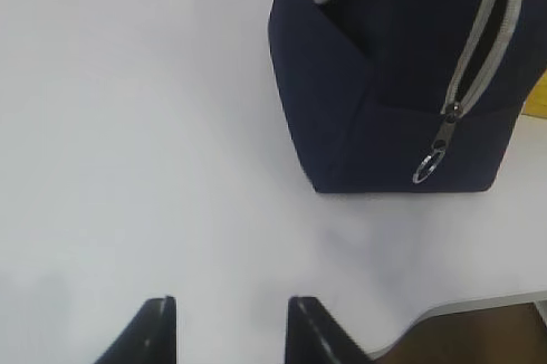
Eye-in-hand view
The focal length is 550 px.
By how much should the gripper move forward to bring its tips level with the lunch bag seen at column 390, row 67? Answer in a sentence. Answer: It's 22.0 centimetres.
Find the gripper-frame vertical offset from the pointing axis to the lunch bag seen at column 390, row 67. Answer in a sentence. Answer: Shift 3.0 centimetres up to line up.
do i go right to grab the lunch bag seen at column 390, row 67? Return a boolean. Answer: true
